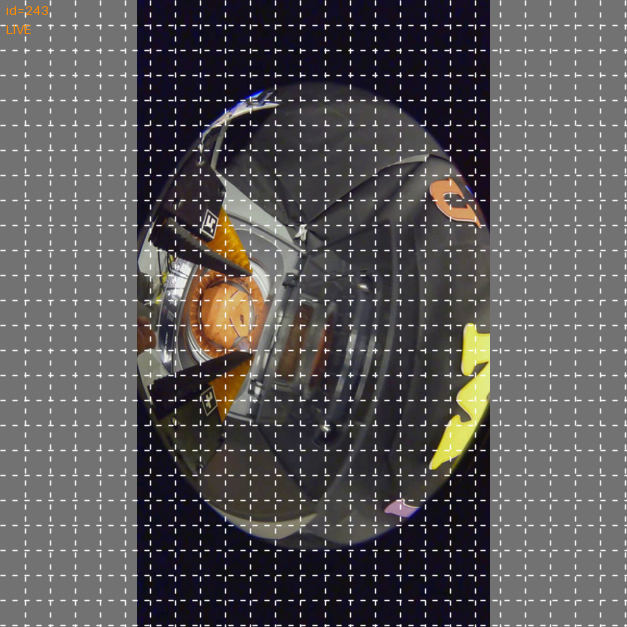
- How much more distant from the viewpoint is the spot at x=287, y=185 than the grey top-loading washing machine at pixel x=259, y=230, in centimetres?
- 54.1 cm
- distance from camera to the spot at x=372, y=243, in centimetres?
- 16.0 cm
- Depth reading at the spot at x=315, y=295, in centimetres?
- 21.5 cm
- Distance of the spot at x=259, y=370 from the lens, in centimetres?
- 24.0 cm
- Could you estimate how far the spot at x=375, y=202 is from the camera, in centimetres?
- 60.6 cm
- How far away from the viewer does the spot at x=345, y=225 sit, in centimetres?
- 84.2 cm
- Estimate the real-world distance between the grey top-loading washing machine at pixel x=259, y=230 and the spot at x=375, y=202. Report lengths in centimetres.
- 77.5 cm
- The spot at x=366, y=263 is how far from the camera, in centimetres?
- 15.7 cm
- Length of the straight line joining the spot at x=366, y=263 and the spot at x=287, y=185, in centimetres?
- 109.9 cm
